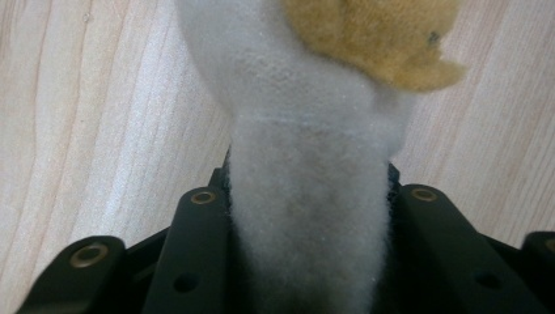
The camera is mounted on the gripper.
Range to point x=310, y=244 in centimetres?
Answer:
about 7.2 cm
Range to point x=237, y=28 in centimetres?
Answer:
about 8.2 cm
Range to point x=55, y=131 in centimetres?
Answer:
about 11.0 cm
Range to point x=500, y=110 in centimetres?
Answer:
about 10.8 cm
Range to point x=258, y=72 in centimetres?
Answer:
about 8.0 cm
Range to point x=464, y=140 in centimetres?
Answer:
about 10.8 cm
